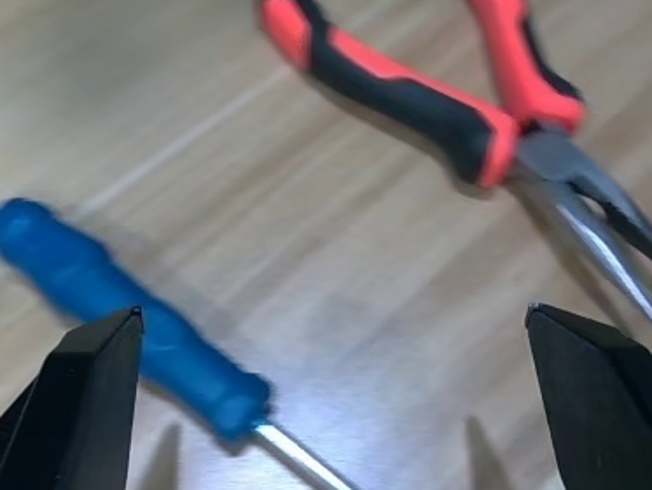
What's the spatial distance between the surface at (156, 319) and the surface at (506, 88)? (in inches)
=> approx. 5.2 in
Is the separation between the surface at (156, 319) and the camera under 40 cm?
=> yes
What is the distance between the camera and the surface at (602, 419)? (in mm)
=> approx. 101 mm
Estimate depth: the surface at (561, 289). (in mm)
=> approx. 201 mm
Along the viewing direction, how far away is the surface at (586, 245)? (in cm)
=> approx. 19.8 cm
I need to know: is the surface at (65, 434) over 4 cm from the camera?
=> yes
